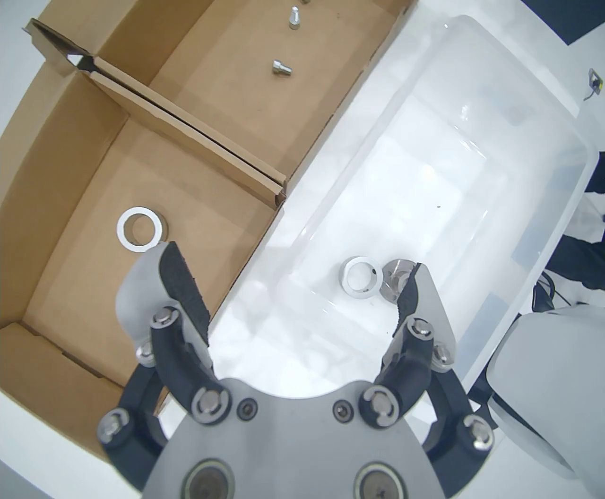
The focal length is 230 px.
> whats closer to the camera the point at <431, 107> or the point at <103, 119>
the point at <103, 119>
> Range to the cardboard box at <71, 236> (cm)? Round it.
25 cm
> Can you measure the cardboard box at <71, 236> to the point at <435, 167> (cm)? Round it.
45 cm
> How long would a straight line from the point at <79, 357> to the point at <312, 175> be (cm)? Round it.
36 cm
> Please report the distance between the lens and the point at <312, 175>. [cm] Round it.
27 cm
> Calculate the distance from the point at <103, 119> to the point at <540, 187>. [cm] Round it.
55 cm
